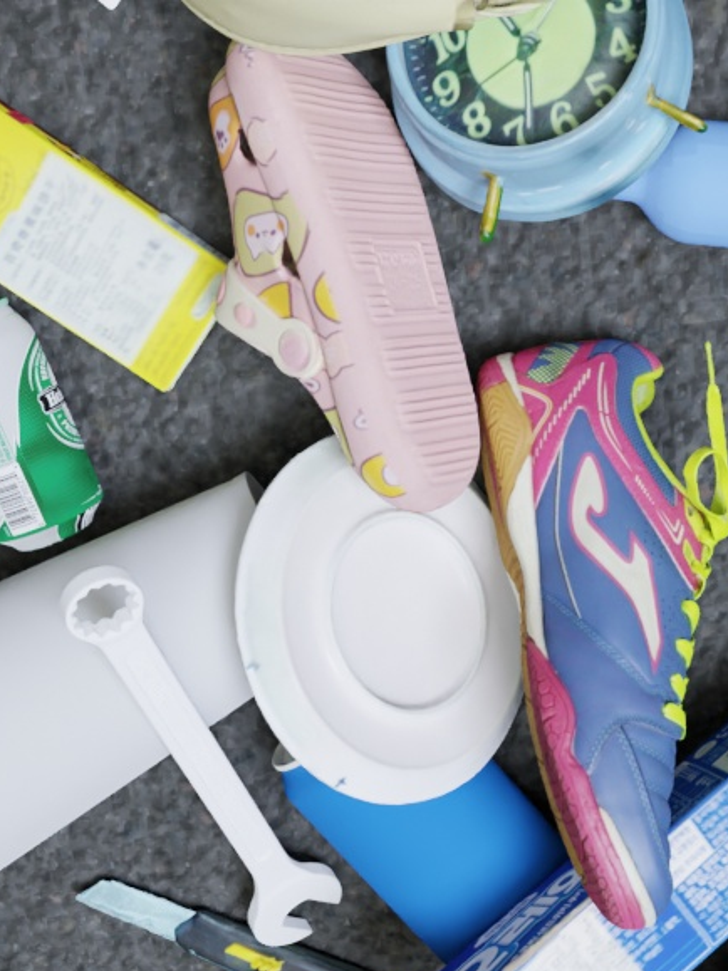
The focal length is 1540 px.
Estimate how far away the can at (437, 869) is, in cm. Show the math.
Edges: (280, 754), (464, 948)
Physical span across the line of sight ~ 12.0 cm
Apparent span = sqrt((464 - 280)**2 + (948 - 754)**2) = 267 px
Depth = focal length * physical span / apparent span = 1540 * 12.0 / 267 = 69.2 cm
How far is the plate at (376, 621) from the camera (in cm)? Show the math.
Edges: (335, 440), (337, 791)
Physical span across the line of sight ~ 14.5 cm
Apparent span = sqrt((337 - 335)**2 + (791 - 440)**2) = 351 px
Depth = focal length * physical span / apparent span = 1540 * 14.5 / 351 = 63.6 cm
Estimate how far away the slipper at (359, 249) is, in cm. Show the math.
Edges: (285, 53), (395, 508)
Physical span across the line of sight ~ 18.7 cm
Apparent span = sqrt((395 - 285)**2 + (508 - 53)**2) = 468 px
Depth = focal length * physical span / apparent span = 1540 * 18.7 / 468 = 61.5 cm
